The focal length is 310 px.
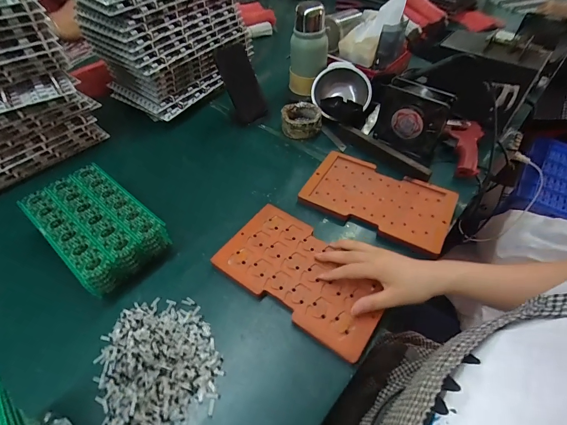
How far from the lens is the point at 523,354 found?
0.229m

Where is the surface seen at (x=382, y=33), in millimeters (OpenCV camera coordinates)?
(215, -387, 671)

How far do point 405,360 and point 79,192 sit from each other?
0.564 metres

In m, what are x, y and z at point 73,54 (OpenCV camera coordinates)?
(-0.595, -0.448, 0.878)

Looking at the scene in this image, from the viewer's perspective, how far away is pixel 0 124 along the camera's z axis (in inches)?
20.11

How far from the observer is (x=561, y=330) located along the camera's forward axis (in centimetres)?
22.5

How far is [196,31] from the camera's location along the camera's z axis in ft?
2.124

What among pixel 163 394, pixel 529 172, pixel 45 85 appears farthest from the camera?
pixel 529 172

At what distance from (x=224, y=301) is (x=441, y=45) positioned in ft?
2.166

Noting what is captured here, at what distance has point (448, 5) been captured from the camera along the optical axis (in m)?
1.229

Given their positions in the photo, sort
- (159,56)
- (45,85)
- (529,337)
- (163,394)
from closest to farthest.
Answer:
(529,337) < (163,394) < (45,85) < (159,56)

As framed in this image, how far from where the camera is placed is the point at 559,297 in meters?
0.251

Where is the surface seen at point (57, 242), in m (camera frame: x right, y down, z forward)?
(-0.305, 0.040, 0.418)

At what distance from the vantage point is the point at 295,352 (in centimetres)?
38.8

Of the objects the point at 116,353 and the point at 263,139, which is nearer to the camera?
the point at 116,353

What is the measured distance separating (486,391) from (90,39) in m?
0.804

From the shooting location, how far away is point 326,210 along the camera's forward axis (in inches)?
20.65

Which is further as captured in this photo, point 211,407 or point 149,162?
point 149,162

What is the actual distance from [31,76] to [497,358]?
2.450 ft

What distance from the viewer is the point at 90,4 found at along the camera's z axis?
55.9cm

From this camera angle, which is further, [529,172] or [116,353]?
[529,172]

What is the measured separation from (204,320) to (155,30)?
1.759 feet

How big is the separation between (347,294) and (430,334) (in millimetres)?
264
